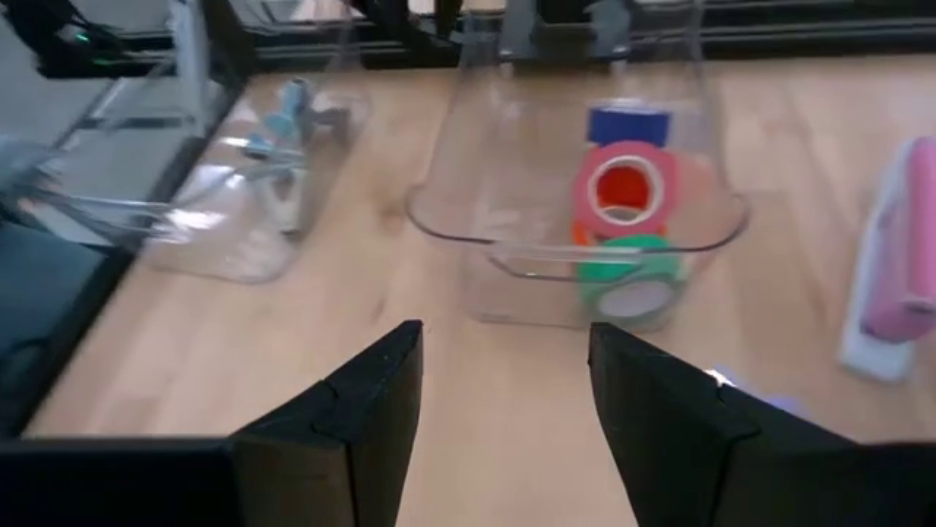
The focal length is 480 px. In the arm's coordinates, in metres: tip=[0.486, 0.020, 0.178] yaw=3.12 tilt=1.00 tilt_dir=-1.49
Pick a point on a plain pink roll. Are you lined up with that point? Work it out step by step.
Plain pink roll: pixel (898, 319)
Where the gripper would land if it went straight down: (537, 496)
Gap right in the image ~ 0.195 m
Gap up in the image ~ 0.073 m
Image right, in the arm's axes = (cos(yaw), sin(yaw)) = (cos(3.12), sin(3.12)) = (-1.000, 0.022)
Image up, in the arm's axes = (-sin(yaw), cos(yaw)) = (-0.022, -1.000)
Move = gap right * image right + gap up * image up = 0.195 * (-1.000, 0.022) + 0.073 * (-0.022, -1.000) = (-0.197, -0.069) m
Target = tip + move = (0.486, 0.020) + (-0.197, -0.069) = (0.289, -0.049) m
Length of the move = sqrt((-0.197)**2 + (-0.069)**2) = 0.209 m
Lined up (within 0.02 m)? 0.209 >= 0.02, so no
